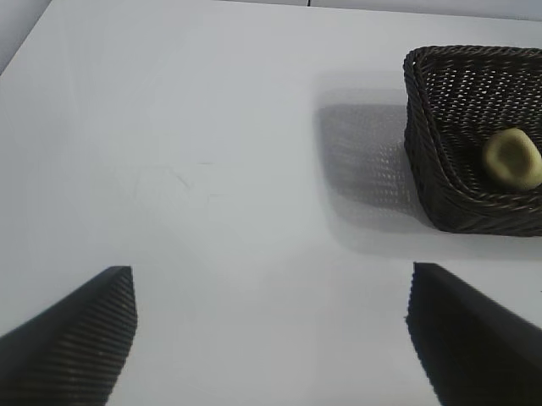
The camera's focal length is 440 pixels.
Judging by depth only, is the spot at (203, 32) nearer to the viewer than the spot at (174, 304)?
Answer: no
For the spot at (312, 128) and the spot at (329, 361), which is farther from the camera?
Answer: the spot at (312, 128)
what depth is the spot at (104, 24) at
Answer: approximately 0.608m
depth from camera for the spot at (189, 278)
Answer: approximately 0.378m
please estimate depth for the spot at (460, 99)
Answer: approximately 0.472m
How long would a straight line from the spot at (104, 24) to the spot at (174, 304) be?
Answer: approximately 0.436m
